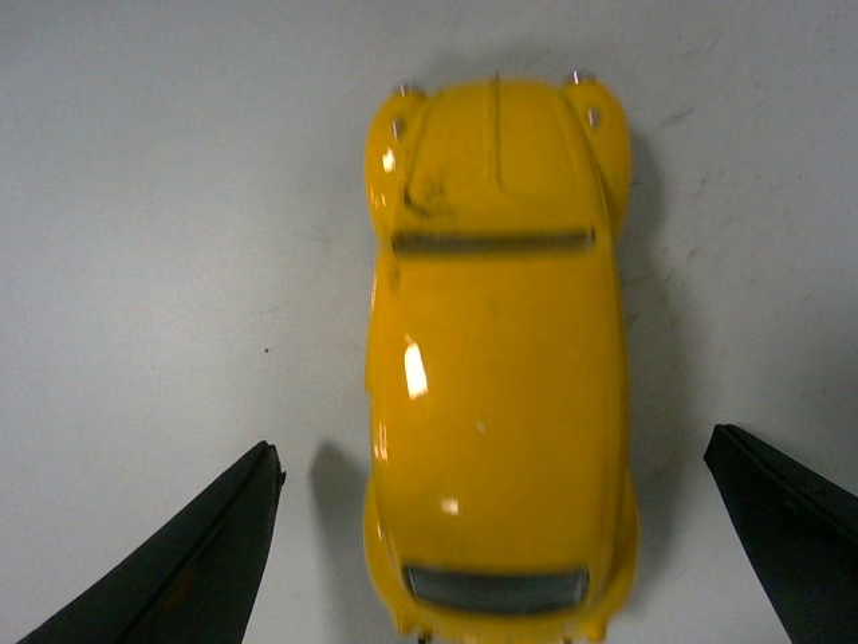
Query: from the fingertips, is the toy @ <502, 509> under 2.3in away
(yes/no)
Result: Yes.
